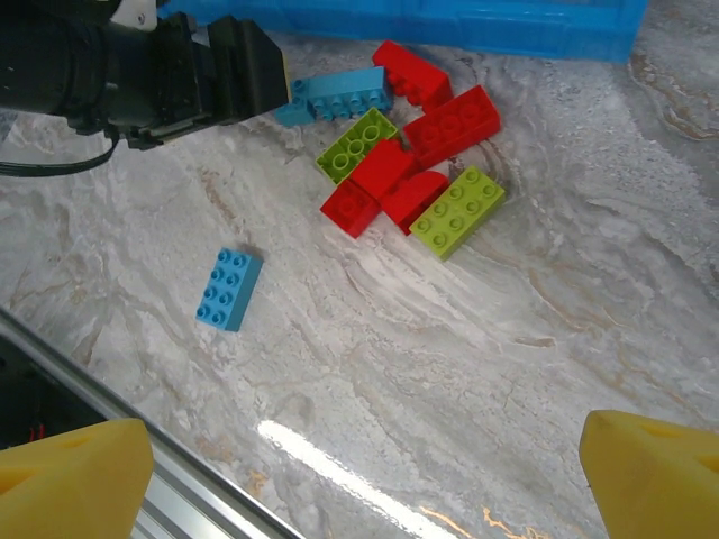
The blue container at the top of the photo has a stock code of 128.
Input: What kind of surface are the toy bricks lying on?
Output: A grey marble-patterned surface
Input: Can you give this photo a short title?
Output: Robot Workspace with Colourful Toy Bricks
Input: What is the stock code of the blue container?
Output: Its stock code is 128.
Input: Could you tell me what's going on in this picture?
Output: Red, green and blue toy building bricks are scattered on a marbled surface, with a black device at the upper left and yellow gripper fingers at the bottom corners.
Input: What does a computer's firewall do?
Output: Filters network traffic to block unwanted connections
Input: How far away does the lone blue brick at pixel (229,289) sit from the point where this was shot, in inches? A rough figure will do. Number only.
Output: 14
